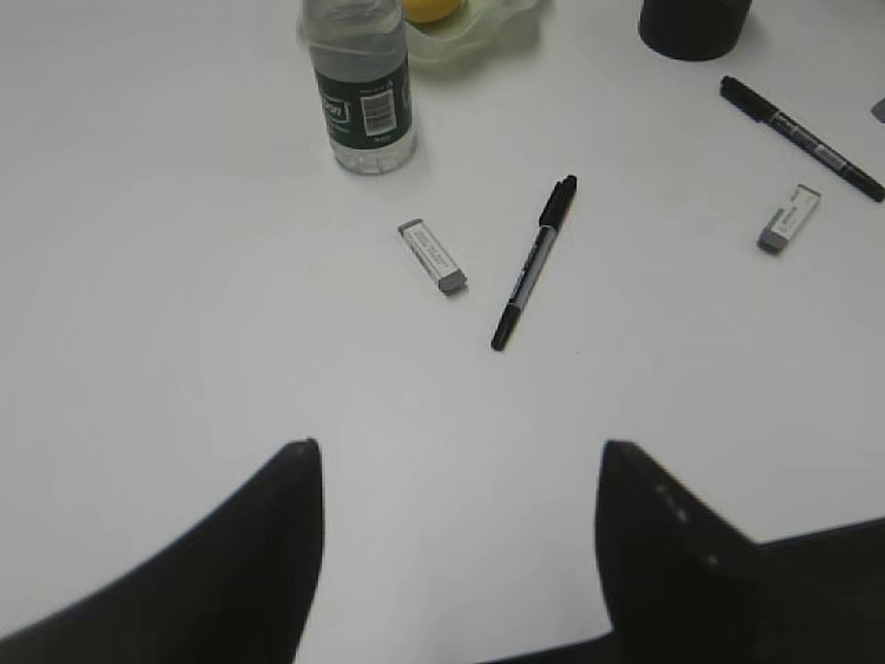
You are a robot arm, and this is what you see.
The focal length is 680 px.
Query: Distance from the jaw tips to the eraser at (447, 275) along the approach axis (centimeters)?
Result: The axial distance from the jaws to the eraser at (447, 275) is 28.2 centimeters.
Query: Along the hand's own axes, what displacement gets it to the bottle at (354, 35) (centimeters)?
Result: In the tool frame, the offset from the fingertips to the bottle at (354, 35) is 5.4 centimeters left, 7.8 centimeters up and 31.1 centimeters forward.
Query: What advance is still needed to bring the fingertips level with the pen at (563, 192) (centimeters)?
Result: The approach-axis offset between the TCP and the pen at (563, 192) is 33.8 centimeters.
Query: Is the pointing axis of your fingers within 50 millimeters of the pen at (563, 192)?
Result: no
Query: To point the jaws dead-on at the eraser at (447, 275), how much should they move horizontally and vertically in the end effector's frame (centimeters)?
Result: The in-plane displacement from the gripper axis to the eraser at (447, 275) amounts to 0.1 centimeters left and 5.5 centimeters down.
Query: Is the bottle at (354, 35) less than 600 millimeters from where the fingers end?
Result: yes
